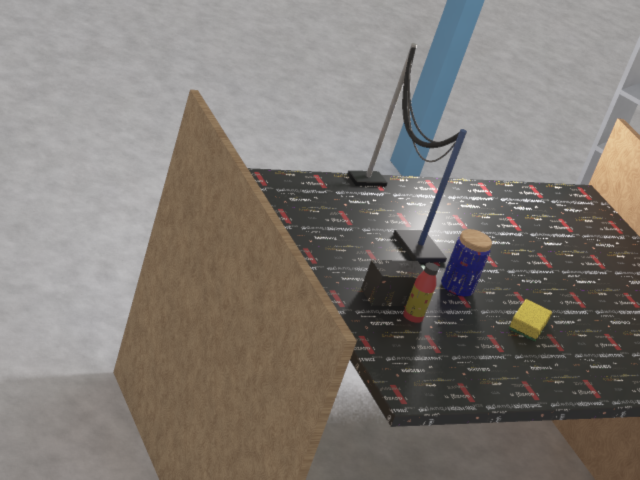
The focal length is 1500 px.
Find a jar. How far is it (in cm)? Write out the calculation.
Position in the image: (466, 263)
Edges: (454, 294), (479, 231)
Span in pixels = √((479 - 454)² + (294 - 231)²) = 68 px
Real span ≈ 15.4 cm
Distance from the camera = focal length · real span / span in pixels = 1500 · 15.4 / 68 = 339.7 cm
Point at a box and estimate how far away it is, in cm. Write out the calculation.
Position in the image: (390, 281)
Edges: (363, 283), (414, 283)
Span in pixels = 414 - 363 = 51 px
Real span ≈ 11.2 cm
Distance from the camera = focal length · real span / span in pixels = 1500 · 11.2 / 51 = 329.4 cm
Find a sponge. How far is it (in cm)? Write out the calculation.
Position in the image: (530, 320)
Edges: (516, 313), (544, 327)
Span in pixels = √((544 - 516)² + (327 - 313)²) = 31 px
Real span ≈ 6.8 cm
Distance from the camera = focal length · real span / span in pixels = 1500 · 6.8 / 31 = 329.0 cm
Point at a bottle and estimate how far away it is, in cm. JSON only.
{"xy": [421, 294], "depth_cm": 322.9}
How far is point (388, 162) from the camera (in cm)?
534.2
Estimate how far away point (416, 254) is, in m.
3.488
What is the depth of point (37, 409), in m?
3.662
